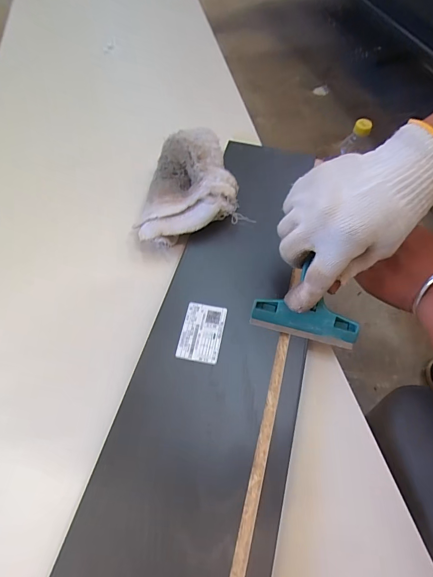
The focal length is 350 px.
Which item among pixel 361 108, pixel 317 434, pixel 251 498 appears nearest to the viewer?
pixel 251 498

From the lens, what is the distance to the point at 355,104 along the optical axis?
3.344 ft

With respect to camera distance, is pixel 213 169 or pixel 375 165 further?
pixel 213 169

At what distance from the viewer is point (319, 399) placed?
0.341m

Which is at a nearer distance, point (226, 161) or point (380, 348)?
point (226, 161)

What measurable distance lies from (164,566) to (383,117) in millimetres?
1183

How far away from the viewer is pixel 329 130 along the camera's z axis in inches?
38.31

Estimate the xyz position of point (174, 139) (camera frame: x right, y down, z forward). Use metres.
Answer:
(-0.053, -0.189, 0.442)

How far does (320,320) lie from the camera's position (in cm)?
33.6

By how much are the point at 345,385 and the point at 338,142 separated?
794 millimetres

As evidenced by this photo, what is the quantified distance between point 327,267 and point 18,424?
0.326 meters

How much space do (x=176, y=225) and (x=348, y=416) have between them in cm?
26.4

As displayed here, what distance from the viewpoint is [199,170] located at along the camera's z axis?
423 mm

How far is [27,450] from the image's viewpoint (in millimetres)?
324

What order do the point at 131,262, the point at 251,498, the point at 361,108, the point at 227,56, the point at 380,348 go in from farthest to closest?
the point at 227,56
the point at 361,108
the point at 380,348
the point at 131,262
the point at 251,498

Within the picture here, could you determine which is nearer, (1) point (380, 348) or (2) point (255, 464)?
(2) point (255, 464)

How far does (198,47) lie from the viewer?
683 millimetres

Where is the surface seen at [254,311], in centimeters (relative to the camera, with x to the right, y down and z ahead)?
(3.7, 2.3, 34.6)

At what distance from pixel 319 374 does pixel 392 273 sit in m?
0.126

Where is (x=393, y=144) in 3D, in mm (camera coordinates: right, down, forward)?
(150, -122, 295)

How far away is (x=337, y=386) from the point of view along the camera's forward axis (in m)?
0.342

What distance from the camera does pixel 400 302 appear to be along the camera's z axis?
362 mm

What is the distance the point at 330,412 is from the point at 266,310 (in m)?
0.114
